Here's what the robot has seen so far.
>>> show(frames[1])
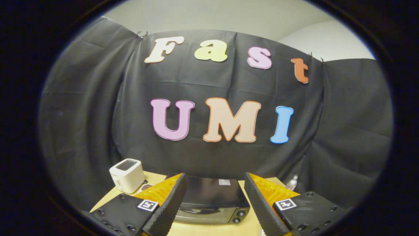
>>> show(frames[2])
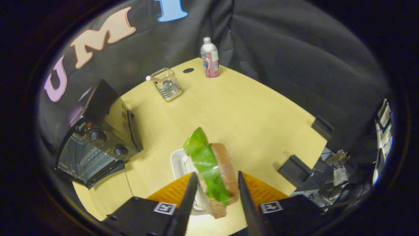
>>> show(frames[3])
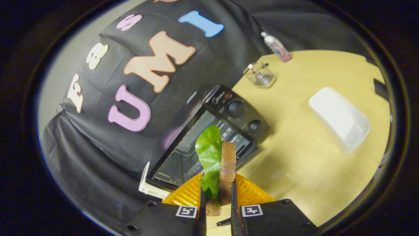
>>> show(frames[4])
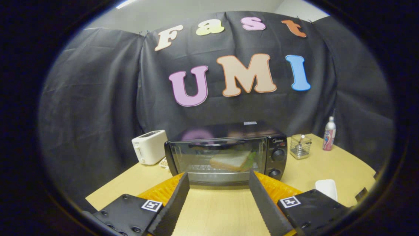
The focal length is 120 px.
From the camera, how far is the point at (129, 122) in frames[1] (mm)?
approximately 759 mm

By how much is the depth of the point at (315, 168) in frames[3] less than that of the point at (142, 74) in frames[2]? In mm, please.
429 mm

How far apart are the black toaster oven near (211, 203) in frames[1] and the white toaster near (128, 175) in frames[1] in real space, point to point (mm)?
approximately 456 mm

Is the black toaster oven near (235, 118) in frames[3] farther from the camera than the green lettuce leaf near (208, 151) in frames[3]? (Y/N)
Y

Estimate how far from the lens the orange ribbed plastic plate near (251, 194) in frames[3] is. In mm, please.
approximately 79 mm

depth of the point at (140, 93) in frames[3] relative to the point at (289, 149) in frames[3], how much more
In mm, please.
approximately 406 mm

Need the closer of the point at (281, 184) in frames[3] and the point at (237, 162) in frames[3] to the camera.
the point at (281, 184) in frames[3]

